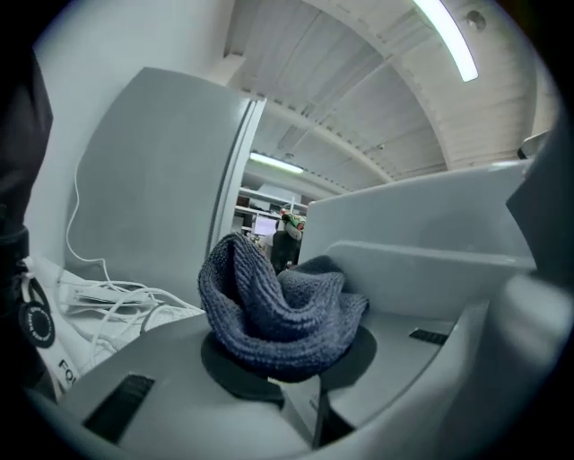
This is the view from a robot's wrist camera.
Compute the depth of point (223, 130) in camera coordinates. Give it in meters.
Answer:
0.374 m
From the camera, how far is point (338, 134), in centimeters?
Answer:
209.2 cm
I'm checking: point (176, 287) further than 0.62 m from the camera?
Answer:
nope
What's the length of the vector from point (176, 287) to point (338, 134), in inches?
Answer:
114.2 in
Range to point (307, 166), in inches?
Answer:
137.8 in
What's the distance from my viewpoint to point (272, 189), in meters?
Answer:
4.128 m
